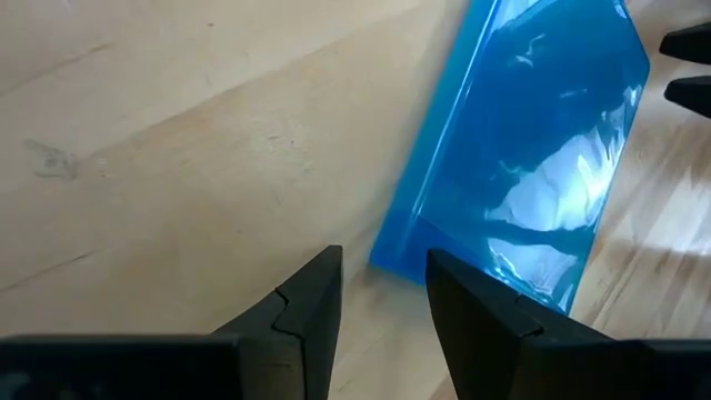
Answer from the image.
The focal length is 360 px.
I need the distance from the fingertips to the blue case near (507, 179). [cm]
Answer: 7 cm
